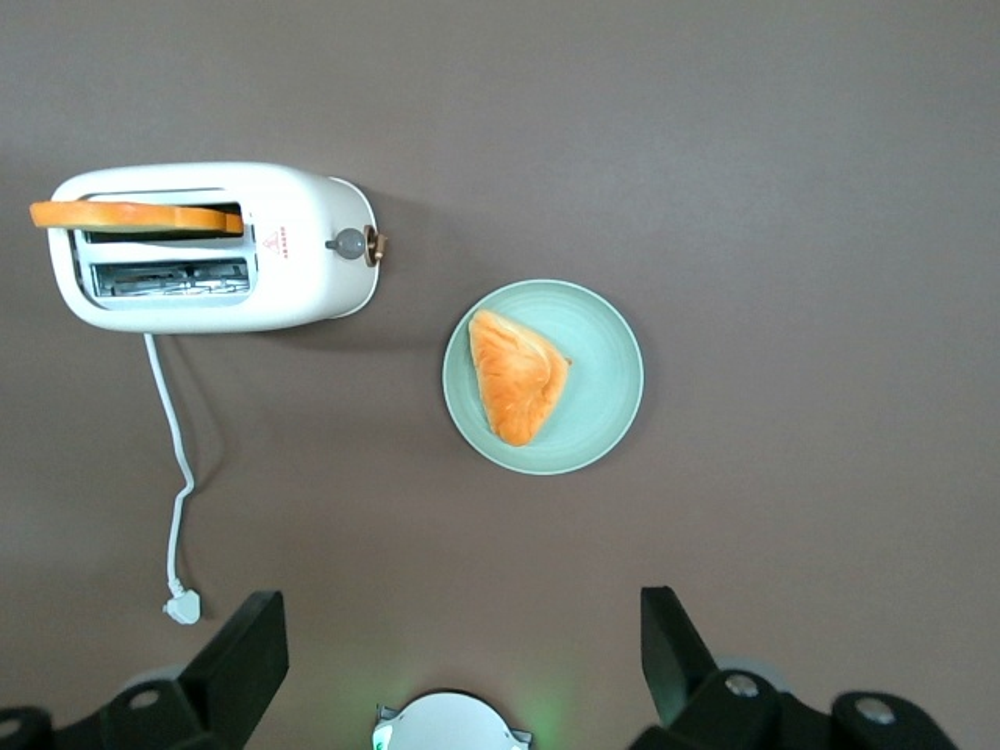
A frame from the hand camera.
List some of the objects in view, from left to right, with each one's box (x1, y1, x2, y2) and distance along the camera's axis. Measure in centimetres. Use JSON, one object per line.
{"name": "bread slice", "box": [30, 200, 244, 234], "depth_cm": 40.0}
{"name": "white toaster", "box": [47, 162, 384, 333], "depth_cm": 45.8}
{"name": "green plate", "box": [442, 280, 644, 475], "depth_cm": 61.8}
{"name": "bread slice", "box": [469, 309, 570, 447], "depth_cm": 57.6}

